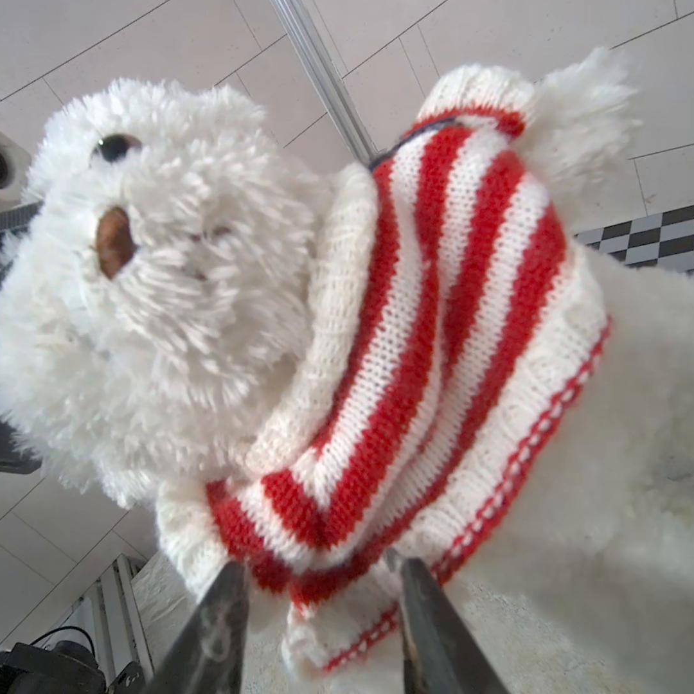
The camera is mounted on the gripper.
**Measuring sideways from the small red-and-white striped knit sweater seen at (472, 336), which edge of the frame, right or left, could a ruler reach only in the longest distance?**
Left

**Is the small red-and-white striped knit sweater seen at (472, 336) farther from the left or right edge of the photo?**
Left

